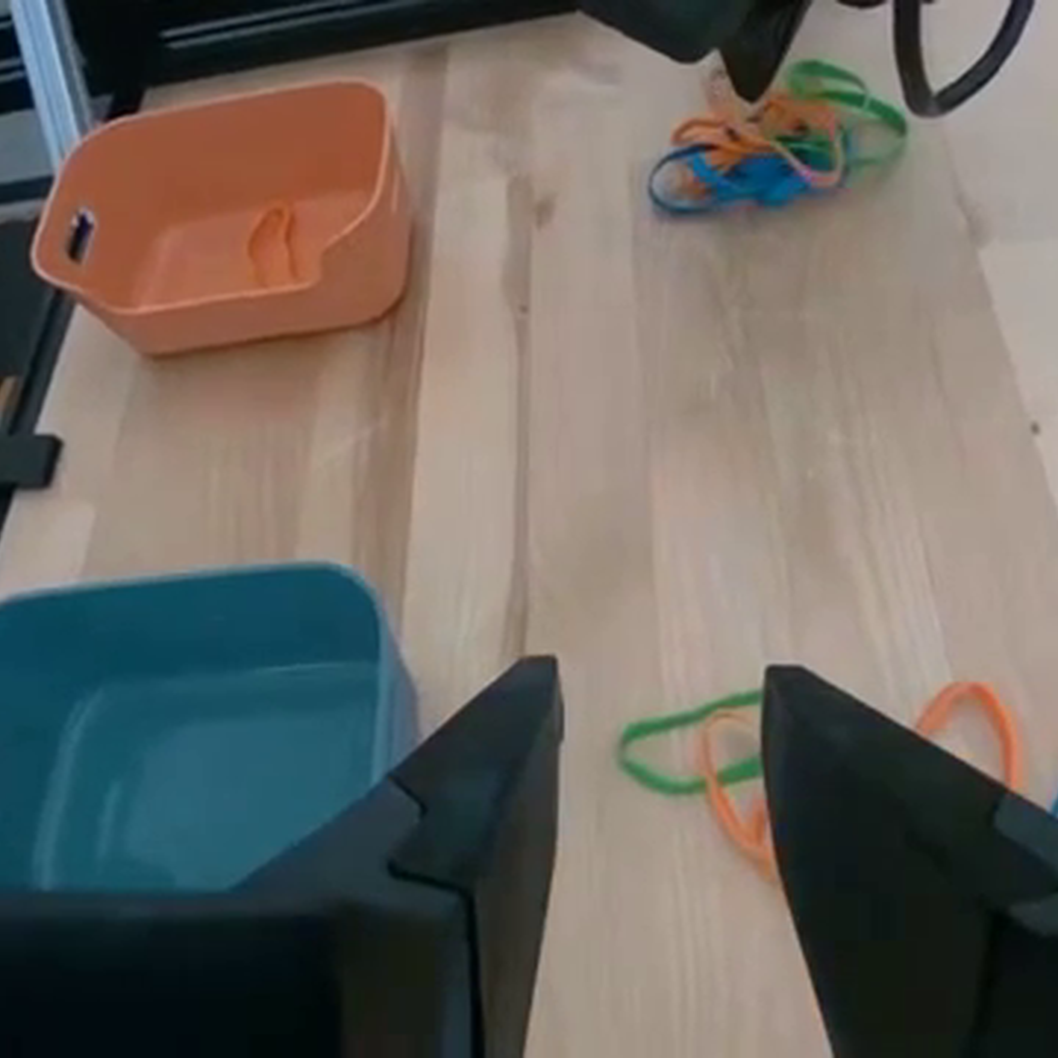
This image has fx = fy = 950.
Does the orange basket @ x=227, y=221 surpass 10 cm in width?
yes
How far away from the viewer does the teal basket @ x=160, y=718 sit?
344 mm.
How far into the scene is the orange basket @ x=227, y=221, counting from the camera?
That's 468 mm.
